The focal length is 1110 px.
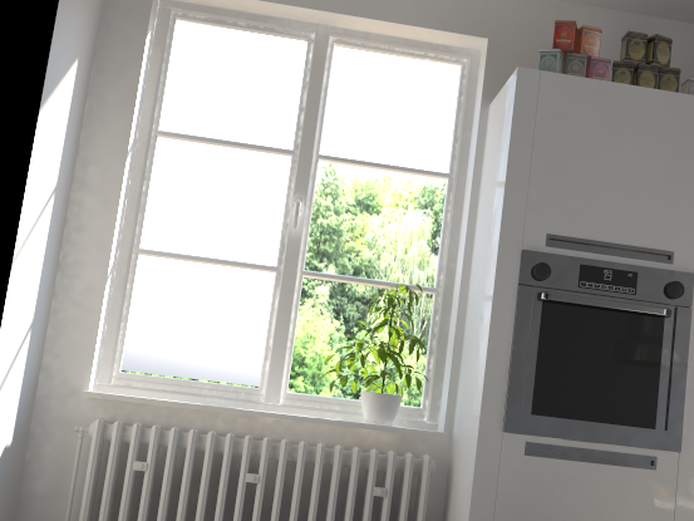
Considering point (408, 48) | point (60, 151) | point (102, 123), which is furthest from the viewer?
point (408, 48)

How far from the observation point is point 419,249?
13.4m

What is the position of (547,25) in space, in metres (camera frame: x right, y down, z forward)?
(0.80, -0.93, 4.35)

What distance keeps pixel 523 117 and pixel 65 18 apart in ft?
5.04

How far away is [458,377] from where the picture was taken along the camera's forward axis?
414cm

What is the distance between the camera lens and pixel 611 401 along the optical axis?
12.0 feet

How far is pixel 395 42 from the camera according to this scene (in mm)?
4461

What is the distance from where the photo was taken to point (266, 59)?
445cm

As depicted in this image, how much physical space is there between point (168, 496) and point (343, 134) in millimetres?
9683

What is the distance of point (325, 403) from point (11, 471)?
113 centimetres

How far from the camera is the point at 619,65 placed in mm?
3899

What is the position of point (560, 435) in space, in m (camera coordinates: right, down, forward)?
(0.70, 0.57, 3.61)

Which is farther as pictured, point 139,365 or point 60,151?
point 139,365

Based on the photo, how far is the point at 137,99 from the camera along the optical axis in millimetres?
4220

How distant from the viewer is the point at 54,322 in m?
4.07

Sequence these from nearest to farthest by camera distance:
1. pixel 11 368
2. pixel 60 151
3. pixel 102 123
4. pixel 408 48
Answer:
pixel 11 368 → pixel 60 151 → pixel 102 123 → pixel 408 48

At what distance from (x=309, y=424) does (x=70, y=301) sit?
96cm

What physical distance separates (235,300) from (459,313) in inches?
34.0

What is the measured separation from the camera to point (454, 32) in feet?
14.2

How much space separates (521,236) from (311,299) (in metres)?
9.33

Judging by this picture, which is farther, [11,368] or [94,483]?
[94,483]

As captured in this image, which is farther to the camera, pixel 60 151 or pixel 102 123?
pixel 102 123

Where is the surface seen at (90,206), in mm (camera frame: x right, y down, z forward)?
(-925, -196, 4135)
